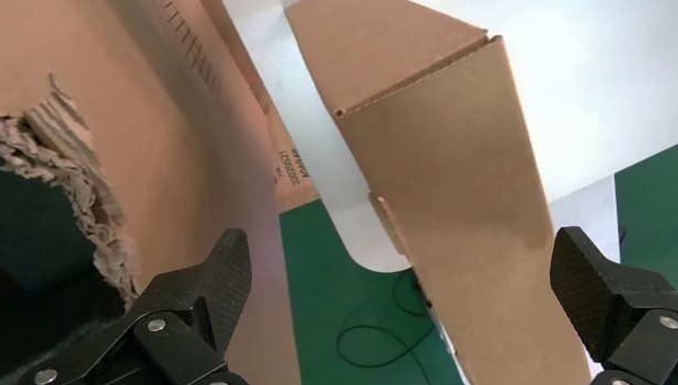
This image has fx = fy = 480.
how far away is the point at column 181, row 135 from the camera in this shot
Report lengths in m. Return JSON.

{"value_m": 0.361}

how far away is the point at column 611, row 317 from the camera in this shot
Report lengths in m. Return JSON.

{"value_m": 0.116}

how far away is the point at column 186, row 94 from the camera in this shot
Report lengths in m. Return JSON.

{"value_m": 0.429}

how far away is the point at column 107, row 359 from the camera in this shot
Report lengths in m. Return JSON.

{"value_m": 0.102}

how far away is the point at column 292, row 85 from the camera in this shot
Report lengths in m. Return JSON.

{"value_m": 0.370}

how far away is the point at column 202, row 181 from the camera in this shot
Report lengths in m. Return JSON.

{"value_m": 0.356}

